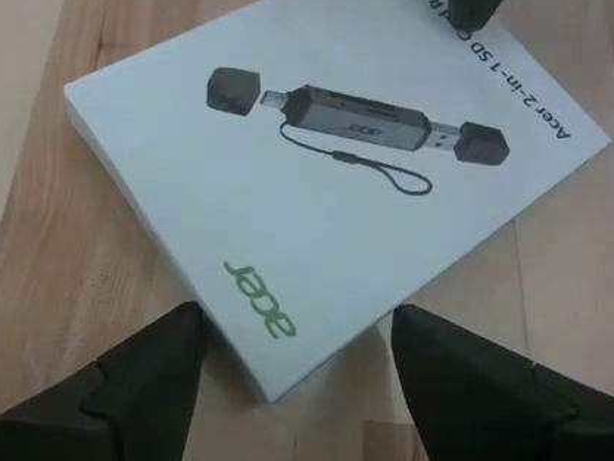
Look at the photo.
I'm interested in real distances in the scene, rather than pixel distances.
Euclidean the spot at pixel 542,373–the spot at pixel 523,39: 12.8 cm
true distance the spot at pixel 446,21 to the spot at pixel 542,149: 4.6 cm
the spot at pixel 446,21 distance from viewpoint: 14.5 cm
sensor-to-spot at pixel 542,149 distance: 13.8 cm
the spot at pixel 77,68 / the spot at pixel 508,192 distance: 11.8 cm
